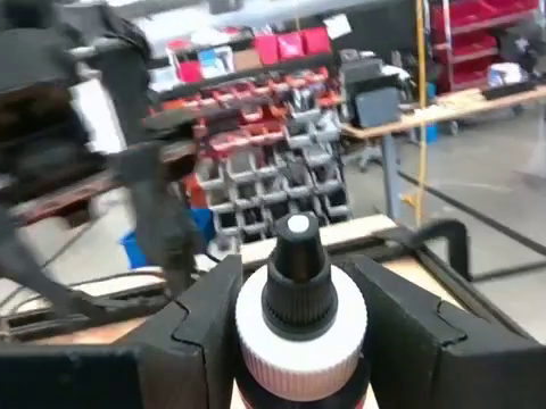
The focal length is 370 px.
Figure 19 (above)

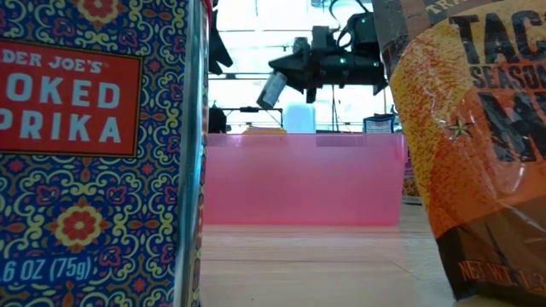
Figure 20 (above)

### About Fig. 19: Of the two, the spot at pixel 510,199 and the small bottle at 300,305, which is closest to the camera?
The small bottle at 300,305

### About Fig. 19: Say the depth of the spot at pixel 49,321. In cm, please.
Around 59 cm

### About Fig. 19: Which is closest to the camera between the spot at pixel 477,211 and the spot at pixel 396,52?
The spot at pixel 477,211

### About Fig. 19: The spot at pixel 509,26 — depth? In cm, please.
Around 419 cm

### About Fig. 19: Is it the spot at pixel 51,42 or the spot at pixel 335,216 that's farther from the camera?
The spot at pixel 335,216

